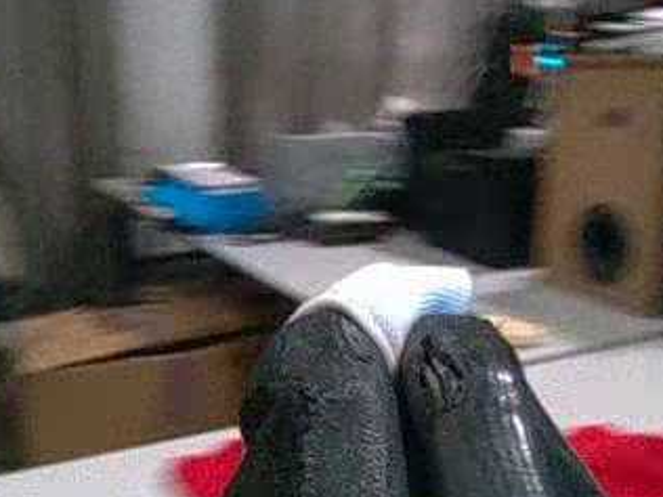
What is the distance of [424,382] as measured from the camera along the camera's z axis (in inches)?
3.10

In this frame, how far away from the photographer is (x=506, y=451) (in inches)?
2.61

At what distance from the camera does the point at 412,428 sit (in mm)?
77

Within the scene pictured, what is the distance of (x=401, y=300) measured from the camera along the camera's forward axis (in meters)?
0.095

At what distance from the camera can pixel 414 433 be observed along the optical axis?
7.6 centimetres

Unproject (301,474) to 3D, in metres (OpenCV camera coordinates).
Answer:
(-0.002, 0.017, 0.065)

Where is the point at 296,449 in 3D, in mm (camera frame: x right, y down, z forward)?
(-3, 16, 68)

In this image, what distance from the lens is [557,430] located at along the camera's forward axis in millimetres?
73

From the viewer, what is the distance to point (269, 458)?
0.226 ft

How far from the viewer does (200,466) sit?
0.680 metres

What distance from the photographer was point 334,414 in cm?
7.2

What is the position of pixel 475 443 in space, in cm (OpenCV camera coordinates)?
(1.1, 1.6, 6.8)
